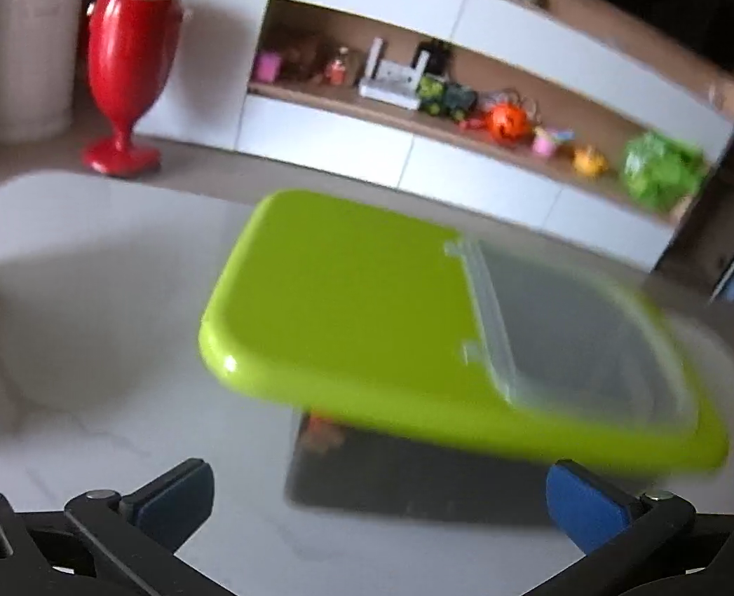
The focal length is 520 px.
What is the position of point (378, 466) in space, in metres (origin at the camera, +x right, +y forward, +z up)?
(0.009, 0.384, -0.127)

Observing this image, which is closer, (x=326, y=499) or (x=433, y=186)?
(x=326, y=499)

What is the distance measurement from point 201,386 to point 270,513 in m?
0.130

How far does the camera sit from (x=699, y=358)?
28.27 inches

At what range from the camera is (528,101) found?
183.1 cm

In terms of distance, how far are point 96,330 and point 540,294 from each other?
0.383 m

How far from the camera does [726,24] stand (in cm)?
137.6

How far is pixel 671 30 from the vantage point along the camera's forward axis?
144.3cm

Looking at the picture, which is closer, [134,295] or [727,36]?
[134,295]

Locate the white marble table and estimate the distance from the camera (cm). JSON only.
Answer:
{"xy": [111, 293], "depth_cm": 47.4}

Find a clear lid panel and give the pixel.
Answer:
(582, 346)

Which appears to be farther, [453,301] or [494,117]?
[494,117]

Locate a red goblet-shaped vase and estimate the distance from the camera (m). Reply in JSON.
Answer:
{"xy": [128, 76], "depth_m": 1.210}

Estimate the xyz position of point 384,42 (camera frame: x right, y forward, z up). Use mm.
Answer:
(60, 1740, 927)

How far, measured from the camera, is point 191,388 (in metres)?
0.420

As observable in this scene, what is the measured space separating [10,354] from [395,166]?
4.946 feet

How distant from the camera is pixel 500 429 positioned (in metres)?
0.269

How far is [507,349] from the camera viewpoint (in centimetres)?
31.1

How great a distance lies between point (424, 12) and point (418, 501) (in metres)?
1.480

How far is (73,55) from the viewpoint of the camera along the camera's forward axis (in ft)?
4.749
